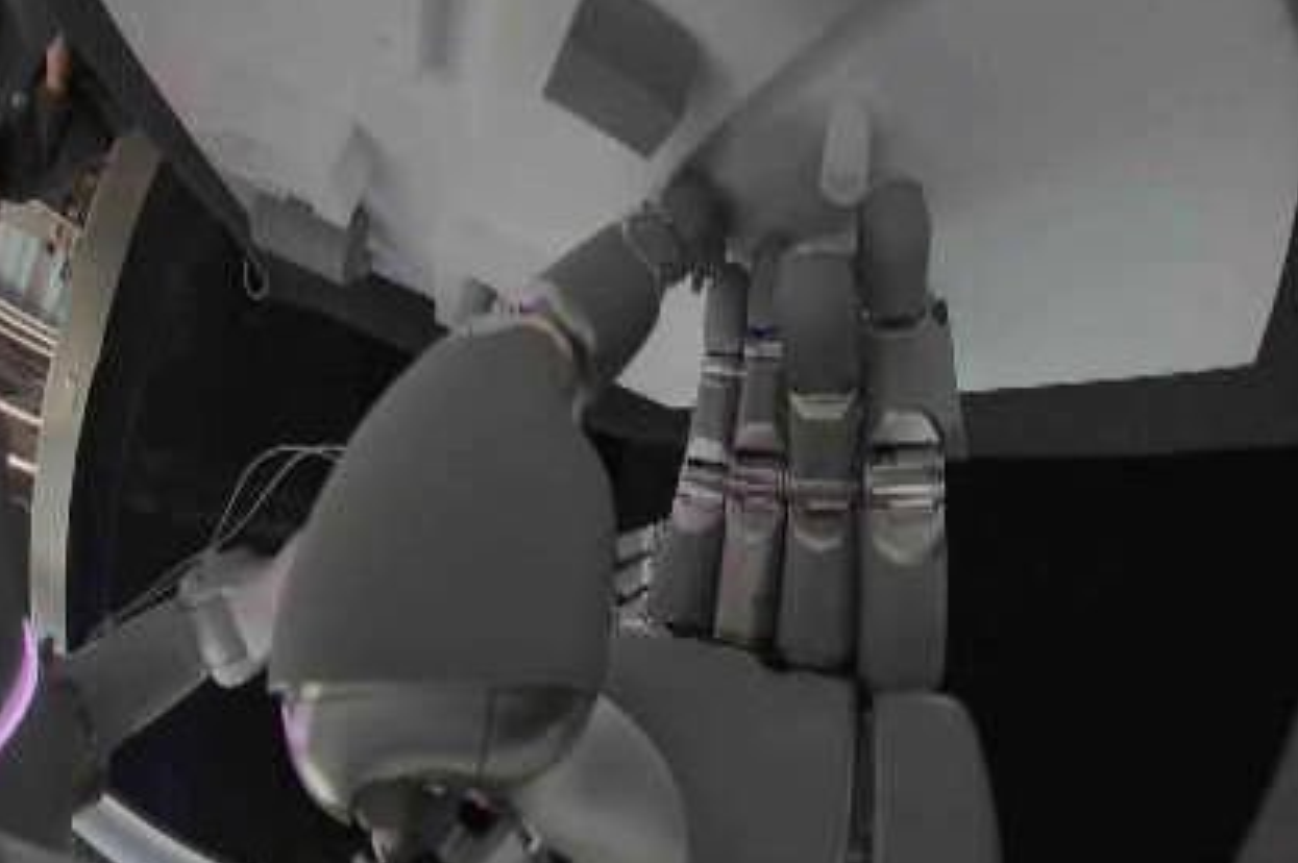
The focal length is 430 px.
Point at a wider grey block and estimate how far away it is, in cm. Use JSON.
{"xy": [623, 67], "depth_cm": 5.6}
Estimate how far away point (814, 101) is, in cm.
7.3
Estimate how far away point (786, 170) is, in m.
0.09
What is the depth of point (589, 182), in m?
0.12
